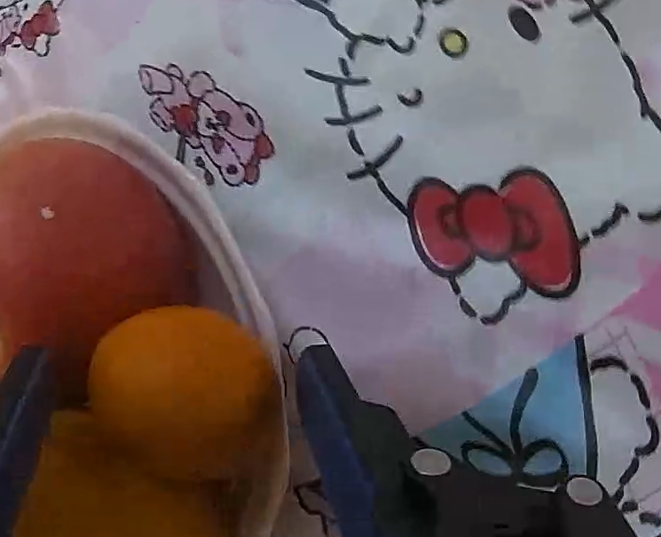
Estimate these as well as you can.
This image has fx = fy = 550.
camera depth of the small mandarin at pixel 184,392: 11.0 cm.
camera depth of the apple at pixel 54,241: 11.8 cm.
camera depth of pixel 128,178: 13.9 cm.
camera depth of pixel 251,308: 14.5 cm.
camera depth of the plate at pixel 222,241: 14.1 cm.
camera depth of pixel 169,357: 11.1 cm.
